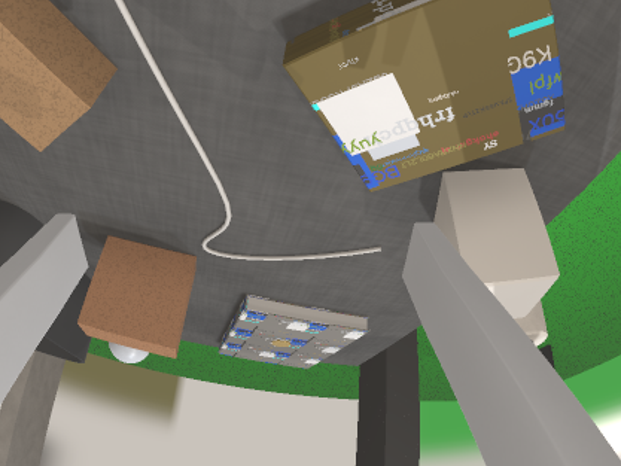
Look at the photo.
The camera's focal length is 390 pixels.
3D distance between the block seen at (499, 234) and the box seen at (437, 70): 8.9cm
range to the box seen at (437, 70): 12.8cm
measured depth of the block seen at (499, 234): 17.4cm
